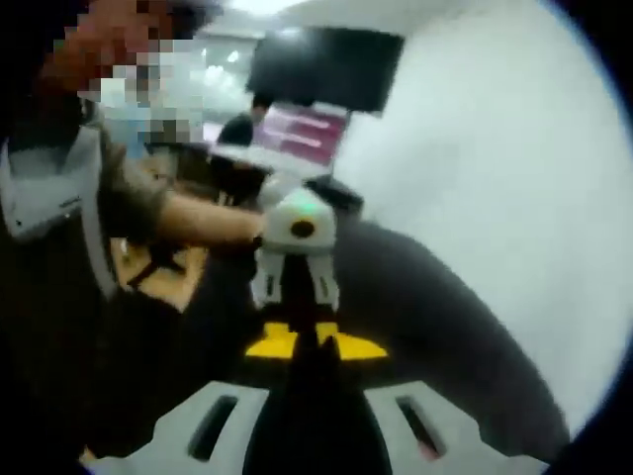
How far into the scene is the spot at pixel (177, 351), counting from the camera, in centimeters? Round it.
13 centimeters
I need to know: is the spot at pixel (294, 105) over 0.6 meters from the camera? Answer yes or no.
yes
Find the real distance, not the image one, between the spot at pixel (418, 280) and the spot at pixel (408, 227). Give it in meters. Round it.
0.55 meters
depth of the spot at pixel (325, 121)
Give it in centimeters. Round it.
72 centimeters
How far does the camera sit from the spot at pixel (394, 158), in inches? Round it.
46 inches
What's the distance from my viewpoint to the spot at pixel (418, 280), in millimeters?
450 millimeters
